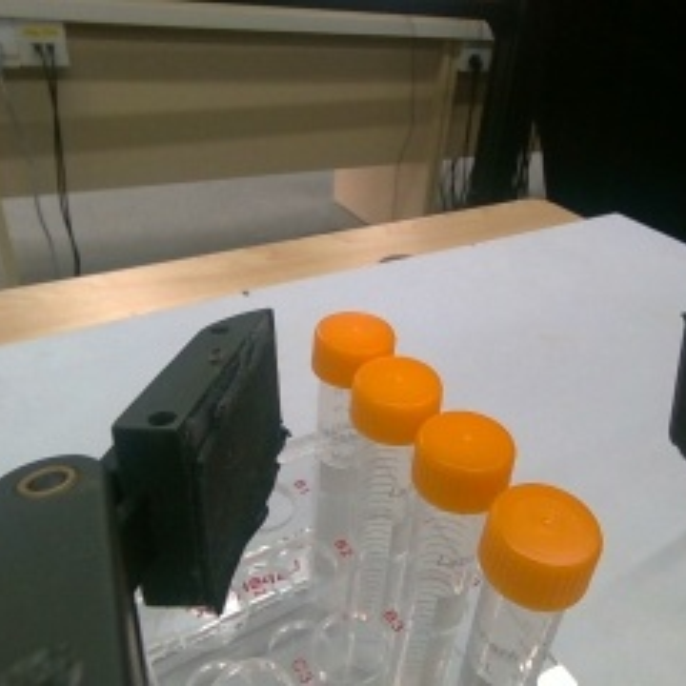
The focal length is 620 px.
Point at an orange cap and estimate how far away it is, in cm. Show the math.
Location: (541, 538)
Edges: (517, 601), (561, 492)
Apparent size = sqrt((561 - 517)^2 + (601 - 492)^2) = 118 px
Physical size: about 2.1 cm
Distance = focal length * physical size / apparent size = 620 * 2.1 / 118 = 11.0 cm
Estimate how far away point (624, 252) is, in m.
0.55
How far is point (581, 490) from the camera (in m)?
0.29
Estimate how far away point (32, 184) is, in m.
1.33
